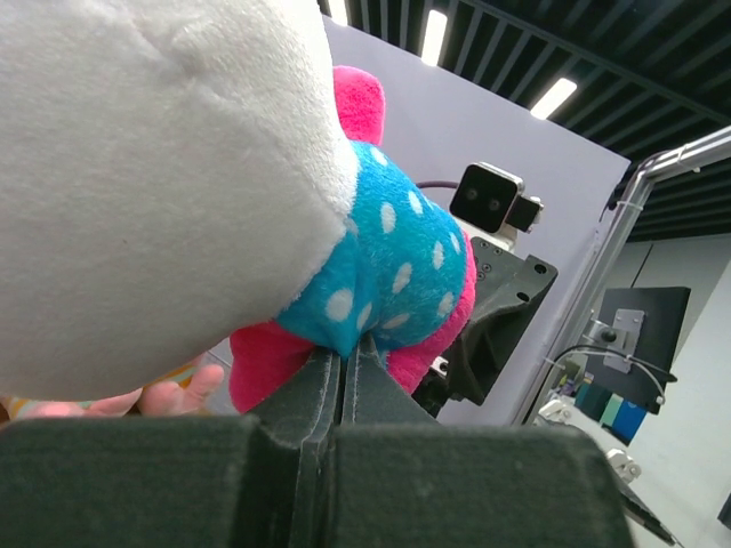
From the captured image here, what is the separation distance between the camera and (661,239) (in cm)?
473.5

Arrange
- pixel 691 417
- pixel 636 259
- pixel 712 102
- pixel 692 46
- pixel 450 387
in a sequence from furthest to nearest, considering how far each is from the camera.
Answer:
pixel 636 259 → pixel 691 417 → pixel 712 102 → pixel 692 46 → pixel 450 387

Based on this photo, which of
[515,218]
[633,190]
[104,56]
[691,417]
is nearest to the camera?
[104,56]

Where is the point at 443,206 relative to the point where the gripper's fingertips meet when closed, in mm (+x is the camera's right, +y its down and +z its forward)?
(151, -160, 712)

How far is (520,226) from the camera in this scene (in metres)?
0.321

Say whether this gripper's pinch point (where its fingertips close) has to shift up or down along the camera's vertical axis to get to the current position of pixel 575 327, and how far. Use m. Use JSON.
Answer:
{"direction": "down", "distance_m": 0.063}

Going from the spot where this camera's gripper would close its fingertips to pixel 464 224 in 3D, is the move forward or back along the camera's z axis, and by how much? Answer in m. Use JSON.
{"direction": "forward", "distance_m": 0.179}

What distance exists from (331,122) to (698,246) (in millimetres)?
5176

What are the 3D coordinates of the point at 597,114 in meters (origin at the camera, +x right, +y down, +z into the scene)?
(1.831, -1.316, 3.536)

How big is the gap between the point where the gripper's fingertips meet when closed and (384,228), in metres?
0.051

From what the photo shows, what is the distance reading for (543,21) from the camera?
9.311ft

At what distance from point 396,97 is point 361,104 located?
827mm

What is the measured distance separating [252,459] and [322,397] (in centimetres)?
4.6

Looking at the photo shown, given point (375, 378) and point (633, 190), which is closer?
point (375, 378)

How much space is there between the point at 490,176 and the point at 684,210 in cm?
466.7

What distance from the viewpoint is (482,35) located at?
10.696ft

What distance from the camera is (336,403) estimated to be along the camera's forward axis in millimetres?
85

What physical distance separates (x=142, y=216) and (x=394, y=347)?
0.282 feet

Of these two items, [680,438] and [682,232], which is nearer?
[680,438]

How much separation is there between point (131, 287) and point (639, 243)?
19.177 ft

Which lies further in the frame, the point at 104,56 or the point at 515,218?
the point at 515,218

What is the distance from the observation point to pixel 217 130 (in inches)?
3.05

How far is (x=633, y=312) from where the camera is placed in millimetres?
1039

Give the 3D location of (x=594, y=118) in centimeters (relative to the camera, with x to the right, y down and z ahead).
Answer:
(184.0, -131.5, 360.9)

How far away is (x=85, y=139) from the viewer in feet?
0.227

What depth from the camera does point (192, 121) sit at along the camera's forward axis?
7.5cm

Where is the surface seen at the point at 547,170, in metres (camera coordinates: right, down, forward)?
(0.348, -0.212, 0.865)
